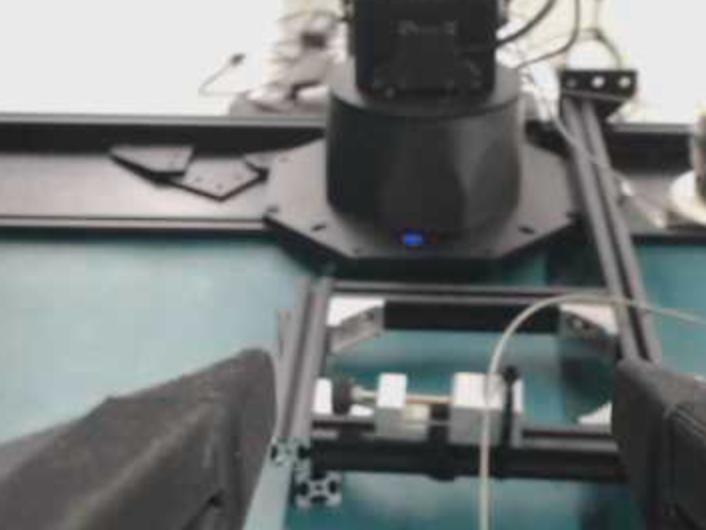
(1) Are the camera and point (567, 299) separated by more than 100 cm?
Solution: Nope
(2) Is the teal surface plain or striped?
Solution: Plain
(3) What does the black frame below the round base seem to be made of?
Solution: It seems to be made of metal bars.
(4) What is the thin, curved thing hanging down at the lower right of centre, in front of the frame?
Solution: A pale cable
